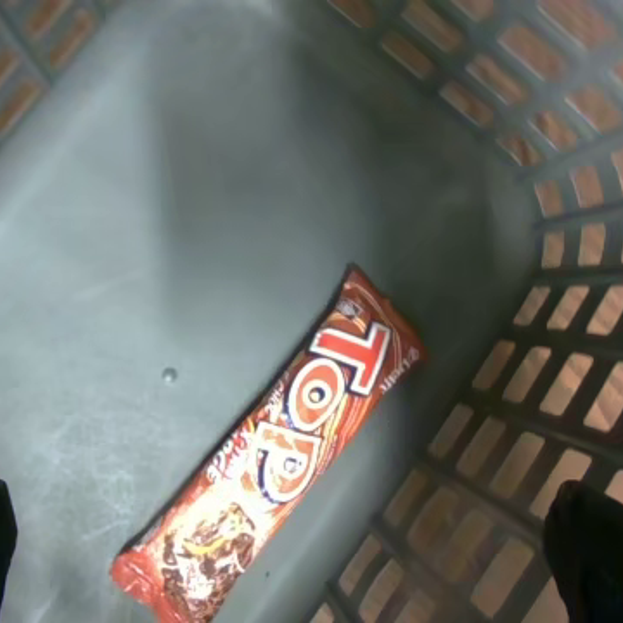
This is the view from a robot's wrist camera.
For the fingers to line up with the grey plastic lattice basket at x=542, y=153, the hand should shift 121 mm to the right.
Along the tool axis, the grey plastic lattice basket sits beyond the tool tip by 188 mm.
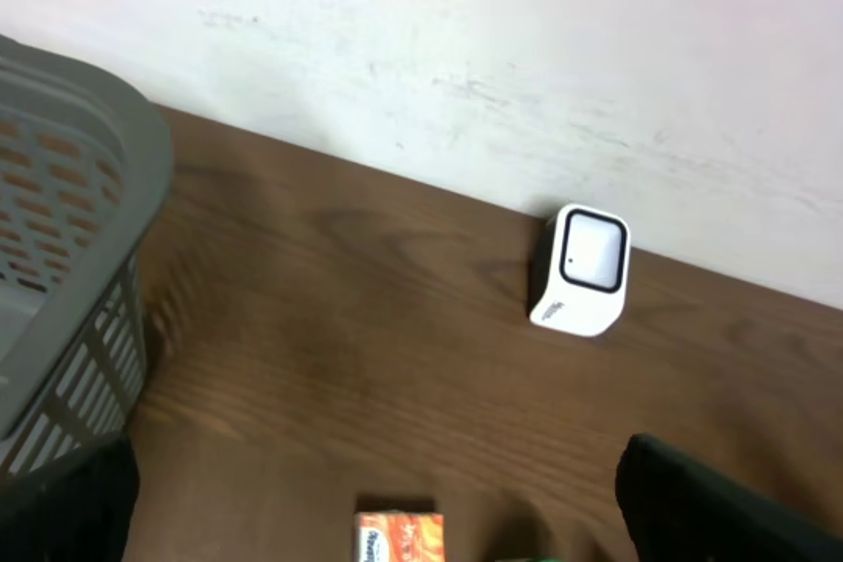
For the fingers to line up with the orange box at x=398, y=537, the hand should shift 20 mm to the right.
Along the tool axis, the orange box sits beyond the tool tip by 202 mm.
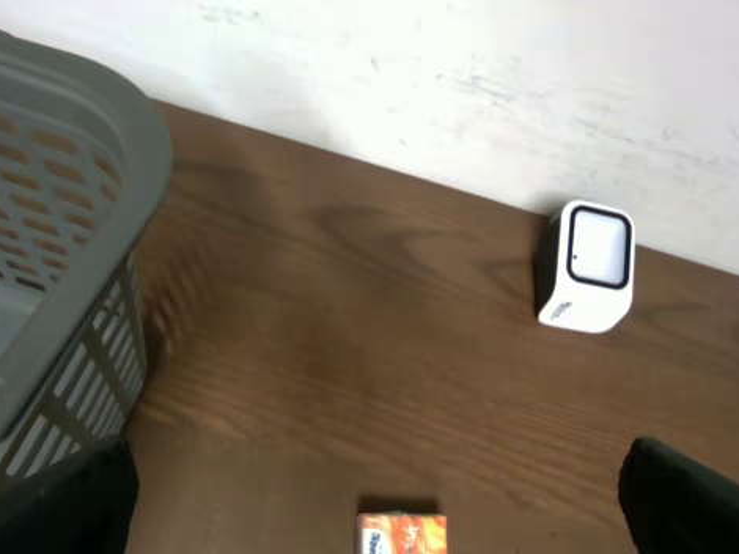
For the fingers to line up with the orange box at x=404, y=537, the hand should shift 24 mm to the right.
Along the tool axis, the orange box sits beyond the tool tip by 204 mm.
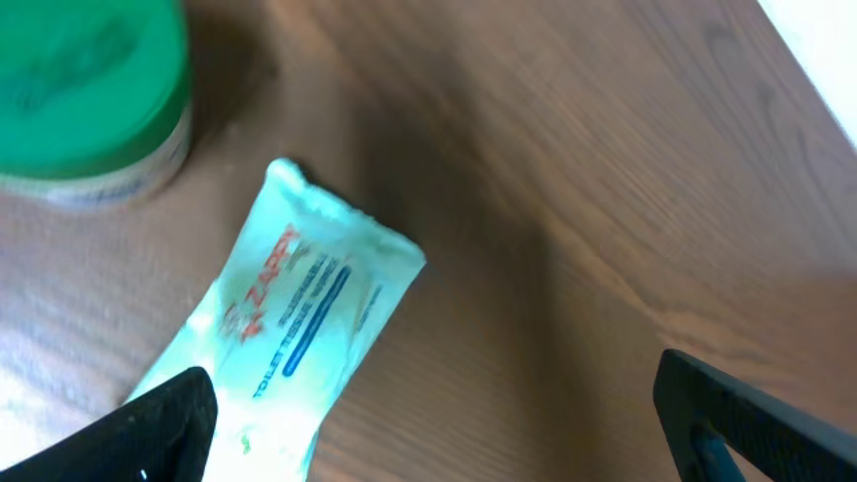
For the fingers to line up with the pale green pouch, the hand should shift 58 mm to the left.
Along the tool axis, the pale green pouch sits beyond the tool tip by 67 mm.
